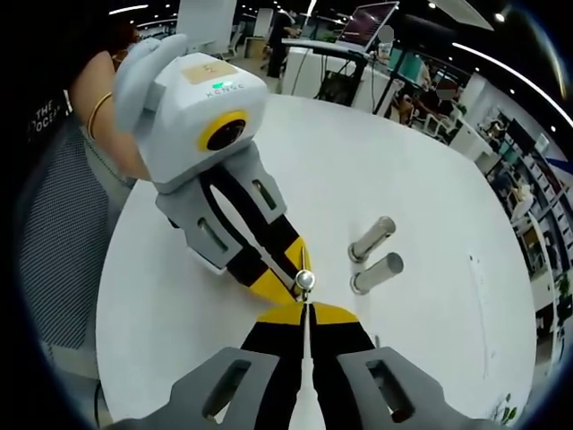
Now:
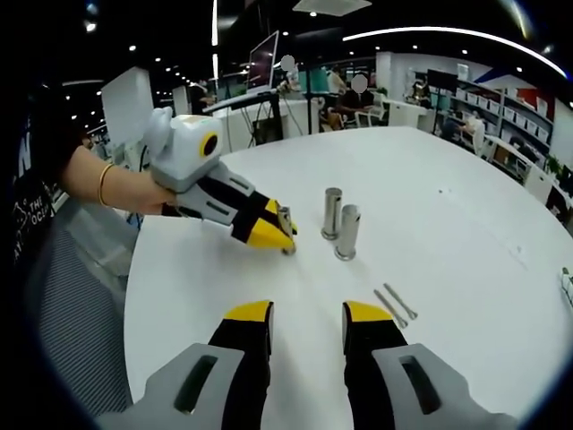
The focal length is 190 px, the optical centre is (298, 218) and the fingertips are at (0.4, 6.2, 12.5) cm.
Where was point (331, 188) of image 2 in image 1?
[386, 219]
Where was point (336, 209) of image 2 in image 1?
[379, 240]
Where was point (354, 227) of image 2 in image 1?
[386, 276]
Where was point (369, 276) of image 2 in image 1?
[369, 319]
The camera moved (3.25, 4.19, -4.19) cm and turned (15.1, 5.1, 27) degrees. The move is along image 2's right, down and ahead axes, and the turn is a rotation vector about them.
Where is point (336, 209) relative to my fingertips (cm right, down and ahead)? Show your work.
Same point in image 1: (379, 240)
Lens distortion: small
Corrected for the turn = (379, 240) rotated by (-15.1, -5.1, -27) degrees = (376, 253)
Parallax in y = 253 − 209 = 44 px
Pixels from centre = 253 − 218 = 35 px
Depth = (focal length × move down − pixels from centre × move ahead) ÷ parallax = (190 × 4.19 − 35 × (-4.19)) ÷ 44 = (796.1 − (-146.65)) ÷ 44 = 942.75 ÷ 44 = 21.4 cm
Right of the camera = (x − centre x) × depth ÷ focal length = (336 − 298) × 21.4 ÷ 190 = 4.3 cm
Down from the camera = (y − centre y) × depth ÷ focal length = (209 − 218) × 21.4 ÷ 190 = -1.0 cm
From the fingertips = (right, down, depth) − fingertips = (4.3, -1.0, 21.4) − (0.4, 6.2, 12.5) = (3.9, -7.2, 8.9) cm
Would the fingertips close on that exact spot? no
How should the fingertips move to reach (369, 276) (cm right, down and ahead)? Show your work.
Same point in image 1: (369, 319)
Lens distortion: too large to triangulate
Depth ≈ 18.9 cm
Right of the camera ≈ 7.7 cm
Down from the camera ≈ 6.3 cm
From the fingertips = (right, down, depth) − fingertips = (7.7, 6.3, 18.9) − (0.4, 6.2, 12.5) = (7.3, 0.1, 6.4) cm
Would the fingertips close on that exact spot? no
